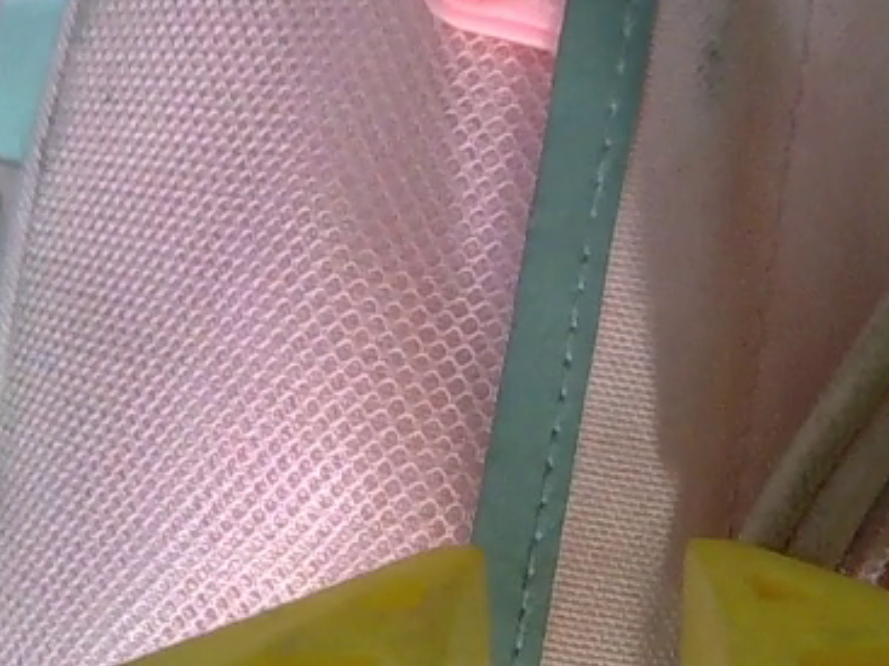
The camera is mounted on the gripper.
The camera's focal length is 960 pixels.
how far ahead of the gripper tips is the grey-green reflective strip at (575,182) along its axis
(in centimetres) About 2.0 centimetres.
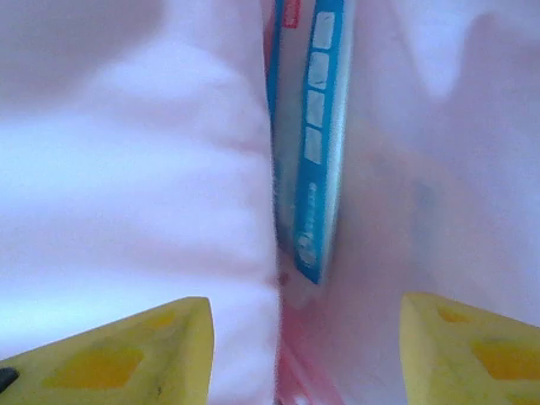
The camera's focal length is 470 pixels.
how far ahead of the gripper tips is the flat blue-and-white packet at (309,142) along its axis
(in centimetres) About 16.0 centimetres.
